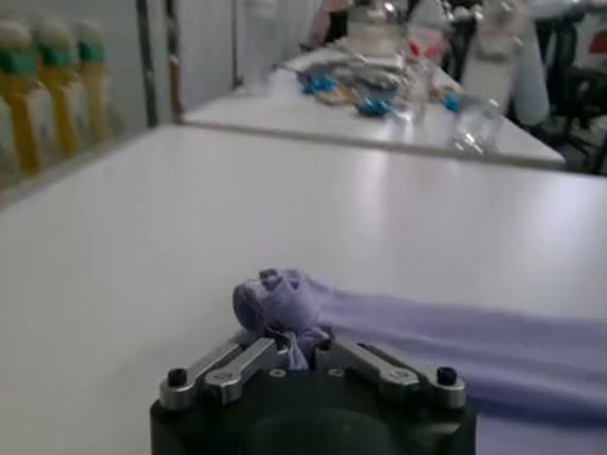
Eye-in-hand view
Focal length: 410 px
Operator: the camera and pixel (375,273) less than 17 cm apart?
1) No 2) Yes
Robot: 1
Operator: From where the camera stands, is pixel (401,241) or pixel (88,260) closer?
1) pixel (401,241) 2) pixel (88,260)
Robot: 2
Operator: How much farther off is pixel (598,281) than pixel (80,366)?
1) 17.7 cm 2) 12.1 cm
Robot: 2
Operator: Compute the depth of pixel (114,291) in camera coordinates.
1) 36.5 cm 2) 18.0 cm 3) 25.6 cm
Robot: 3
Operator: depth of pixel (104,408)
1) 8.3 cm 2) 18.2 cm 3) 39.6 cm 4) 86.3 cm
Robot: 2
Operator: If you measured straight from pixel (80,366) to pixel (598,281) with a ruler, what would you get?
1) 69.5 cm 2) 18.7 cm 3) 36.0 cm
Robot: 3
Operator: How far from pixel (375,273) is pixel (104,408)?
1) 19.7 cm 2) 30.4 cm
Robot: 1
